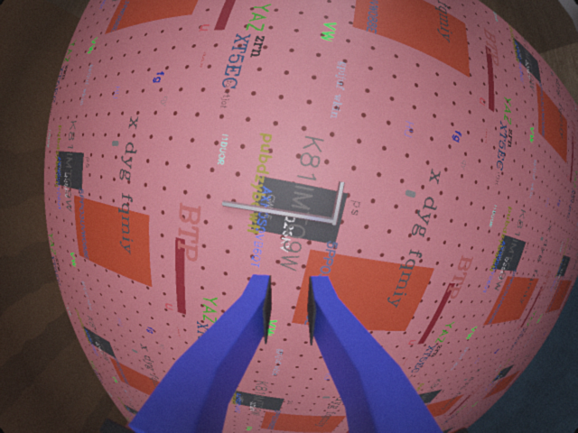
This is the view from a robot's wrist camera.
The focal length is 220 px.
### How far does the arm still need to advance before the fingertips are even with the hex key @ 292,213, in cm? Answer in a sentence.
Only counting the approach direction, the hex key @ 292,213 is forward of the fingertip plane by 4.7 cm.

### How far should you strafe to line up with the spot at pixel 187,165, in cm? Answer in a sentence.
To line the gripper up with the spot at pixel 187,165, it needs to move 8.0 cm to the left.

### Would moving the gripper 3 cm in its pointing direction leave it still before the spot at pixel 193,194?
Yes

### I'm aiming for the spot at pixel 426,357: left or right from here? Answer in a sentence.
Compared with the jaws, the spot at pixel 426,357 is off to the right.

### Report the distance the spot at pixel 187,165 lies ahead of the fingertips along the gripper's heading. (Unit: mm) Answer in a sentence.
Moving straight along its axis, the tool tip reaches the level of the spot at pixel 187,165 after 52 mm.

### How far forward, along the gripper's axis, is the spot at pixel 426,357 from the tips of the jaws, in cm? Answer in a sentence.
The remaining forward travel before the fingers are even with the spot at pixel 426,357 is 4.7 cm.

